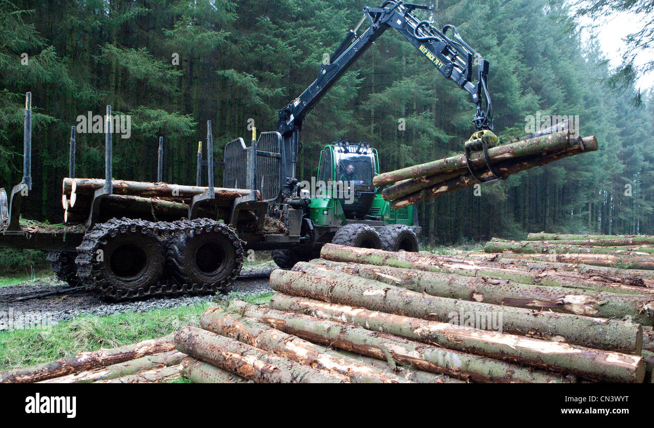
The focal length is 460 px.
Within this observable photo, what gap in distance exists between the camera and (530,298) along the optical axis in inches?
148

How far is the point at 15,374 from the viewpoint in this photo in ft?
12.2

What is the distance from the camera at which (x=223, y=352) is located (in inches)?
143

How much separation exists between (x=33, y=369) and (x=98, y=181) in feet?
13.3

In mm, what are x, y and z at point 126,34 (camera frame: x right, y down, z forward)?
(-6230, -5560, 14109)

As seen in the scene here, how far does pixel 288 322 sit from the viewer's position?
4.32 m

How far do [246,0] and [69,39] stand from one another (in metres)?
6.36

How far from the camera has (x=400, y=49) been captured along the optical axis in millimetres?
21234

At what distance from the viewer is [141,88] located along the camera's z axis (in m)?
13.7

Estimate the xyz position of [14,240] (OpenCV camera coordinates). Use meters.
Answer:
(-4.68, 0.40, 6.82)

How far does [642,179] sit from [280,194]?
1959 inches

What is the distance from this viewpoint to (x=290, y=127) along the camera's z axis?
11.6 metres

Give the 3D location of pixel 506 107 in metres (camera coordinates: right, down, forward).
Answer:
(10.37, -6.15, 26.33)

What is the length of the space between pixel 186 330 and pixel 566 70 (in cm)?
3527

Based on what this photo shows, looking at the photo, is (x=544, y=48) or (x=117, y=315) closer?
(x=117, y=315)

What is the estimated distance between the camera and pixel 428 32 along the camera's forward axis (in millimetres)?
9594

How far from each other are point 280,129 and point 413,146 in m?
10.6

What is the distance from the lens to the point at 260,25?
52.5 ft

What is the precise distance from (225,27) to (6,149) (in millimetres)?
7954
